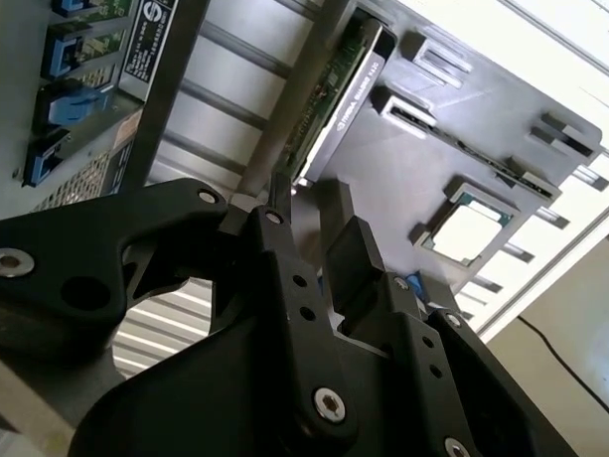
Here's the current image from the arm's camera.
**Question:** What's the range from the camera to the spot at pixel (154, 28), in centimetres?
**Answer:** 22.8 cm

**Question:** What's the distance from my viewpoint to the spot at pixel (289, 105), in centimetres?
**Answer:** 26.6 cm

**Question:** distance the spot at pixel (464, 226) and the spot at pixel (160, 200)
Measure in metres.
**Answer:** 0.256 m

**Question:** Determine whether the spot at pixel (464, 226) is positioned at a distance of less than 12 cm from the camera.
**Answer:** no

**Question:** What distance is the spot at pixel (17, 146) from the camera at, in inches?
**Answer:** 4.9 in

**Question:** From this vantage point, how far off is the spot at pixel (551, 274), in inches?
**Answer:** 13.8 in

